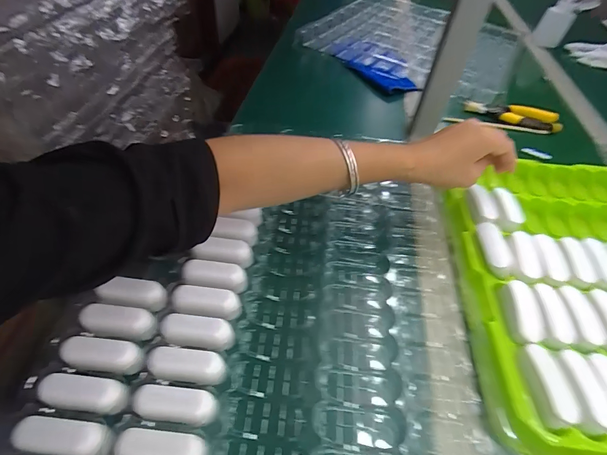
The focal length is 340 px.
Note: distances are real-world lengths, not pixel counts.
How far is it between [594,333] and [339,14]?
87.6 centimetres

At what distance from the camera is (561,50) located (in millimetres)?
878

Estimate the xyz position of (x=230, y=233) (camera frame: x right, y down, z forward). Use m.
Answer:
(-0.082, 0.007, 0.383)

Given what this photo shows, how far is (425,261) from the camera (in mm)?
401

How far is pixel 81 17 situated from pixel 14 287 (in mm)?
645

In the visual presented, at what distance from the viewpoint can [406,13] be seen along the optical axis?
96.8 cm

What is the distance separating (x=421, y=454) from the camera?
27.1 centimetres

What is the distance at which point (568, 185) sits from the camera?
1.665ft

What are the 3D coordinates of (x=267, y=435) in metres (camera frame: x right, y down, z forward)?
(-0.029, 0.170, 0.275)

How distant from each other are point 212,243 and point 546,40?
40.62 inches

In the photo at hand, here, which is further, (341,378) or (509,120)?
(509,120)

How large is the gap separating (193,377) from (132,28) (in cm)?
78.6

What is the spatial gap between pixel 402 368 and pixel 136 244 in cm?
25.5

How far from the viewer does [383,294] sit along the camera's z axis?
1.205ft

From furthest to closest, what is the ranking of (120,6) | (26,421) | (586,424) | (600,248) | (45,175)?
(120,6) → (600,248) → (586,424) → (26,421) → (45,175)

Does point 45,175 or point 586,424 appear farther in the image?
point 586,424

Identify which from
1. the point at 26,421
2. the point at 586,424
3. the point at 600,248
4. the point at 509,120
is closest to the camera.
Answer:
the point at 26,421

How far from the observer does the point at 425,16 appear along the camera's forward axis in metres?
0.95

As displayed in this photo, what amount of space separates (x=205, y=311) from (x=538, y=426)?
29.8 centimetres

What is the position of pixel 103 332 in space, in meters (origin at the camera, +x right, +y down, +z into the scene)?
(-0.177, 0.093, 0.299)

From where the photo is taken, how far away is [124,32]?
0.74 meters

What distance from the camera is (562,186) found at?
20.04 inches
